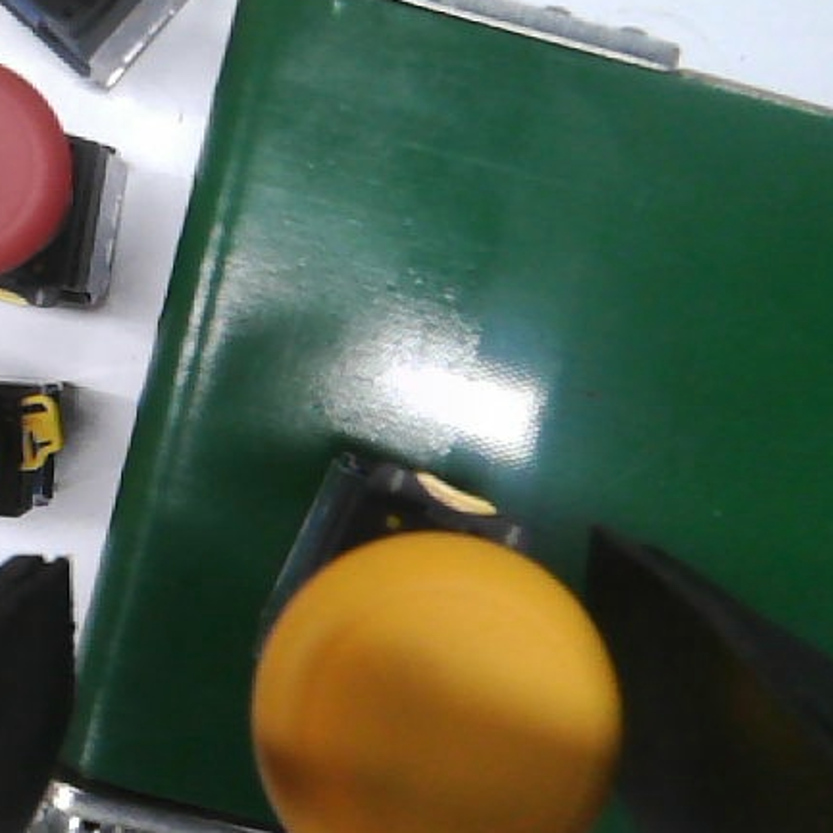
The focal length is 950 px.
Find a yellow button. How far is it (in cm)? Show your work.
Location: (437, 697)
Endpoints: (252, 715), (618, 715)
Apparent size = 618 - 252 = 366 px
Real size ≈ 3.7 cm
Depth = focal length × real size / apparent size = 950 × 3.7 / 366 = 9.6 cm
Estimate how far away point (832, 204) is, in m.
0.175
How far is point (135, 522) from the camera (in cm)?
17.1
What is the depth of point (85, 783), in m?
0.172
